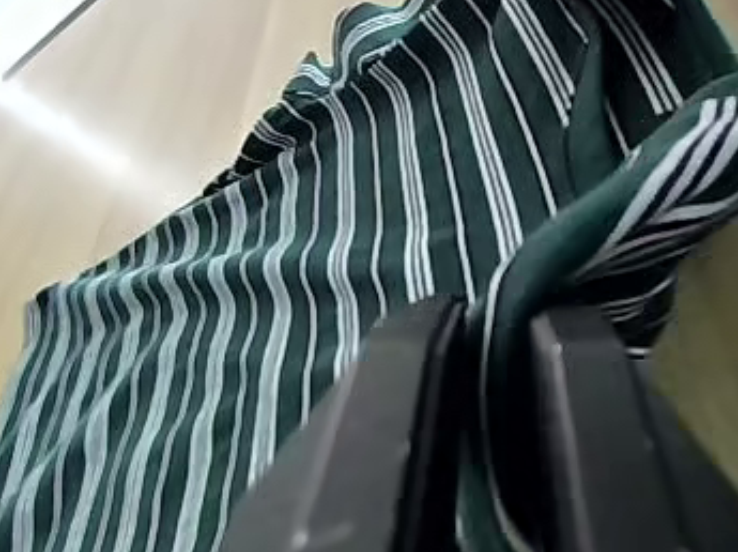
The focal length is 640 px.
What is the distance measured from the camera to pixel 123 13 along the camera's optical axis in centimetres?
71.2

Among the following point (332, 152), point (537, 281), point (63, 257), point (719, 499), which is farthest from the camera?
point (63, 257)

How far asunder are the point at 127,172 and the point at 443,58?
29.2 cm

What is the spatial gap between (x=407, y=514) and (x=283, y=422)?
15.5cm

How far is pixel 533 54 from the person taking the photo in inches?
8.46

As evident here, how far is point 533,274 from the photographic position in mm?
87

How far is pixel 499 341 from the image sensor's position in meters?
0.09

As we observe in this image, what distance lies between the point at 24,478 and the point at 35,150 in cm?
39.5

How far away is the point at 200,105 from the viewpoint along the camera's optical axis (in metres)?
0.45

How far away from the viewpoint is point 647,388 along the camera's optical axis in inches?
2.66

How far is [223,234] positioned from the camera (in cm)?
31.1

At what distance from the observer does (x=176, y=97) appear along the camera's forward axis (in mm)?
495

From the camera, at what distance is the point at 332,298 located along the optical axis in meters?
0.23

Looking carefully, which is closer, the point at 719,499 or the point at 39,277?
the point at 719,499

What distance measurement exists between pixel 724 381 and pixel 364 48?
22.8 centimetres

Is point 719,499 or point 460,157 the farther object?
point 460,157

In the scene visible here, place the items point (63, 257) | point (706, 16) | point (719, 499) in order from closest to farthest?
point (719, 499), point (706, 16), point (63, 257)

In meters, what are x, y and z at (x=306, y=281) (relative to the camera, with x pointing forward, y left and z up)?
(0.239, 0.021, -0.002)

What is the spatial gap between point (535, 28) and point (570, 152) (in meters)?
0.06

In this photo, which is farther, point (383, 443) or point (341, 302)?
point (341, 302)

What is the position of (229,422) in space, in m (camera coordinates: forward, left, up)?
(0.230, 0.044, -0.048)

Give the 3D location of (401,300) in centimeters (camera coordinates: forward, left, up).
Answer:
(20.1, -1.0, -0.8)

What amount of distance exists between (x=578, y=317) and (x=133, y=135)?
47.8 cm
